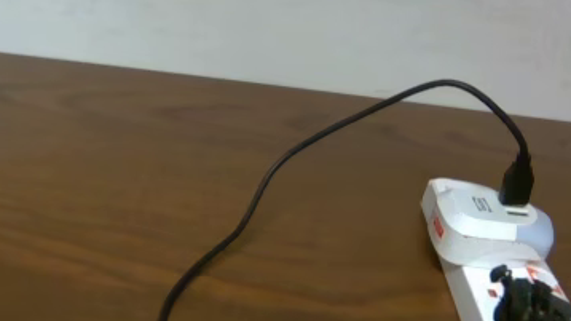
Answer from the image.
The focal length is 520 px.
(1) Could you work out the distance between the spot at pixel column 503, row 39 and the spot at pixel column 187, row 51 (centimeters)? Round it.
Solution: 35
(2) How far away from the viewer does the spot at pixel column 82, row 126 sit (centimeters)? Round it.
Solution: 48
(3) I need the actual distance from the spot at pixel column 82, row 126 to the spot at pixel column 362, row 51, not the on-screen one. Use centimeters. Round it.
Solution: 32
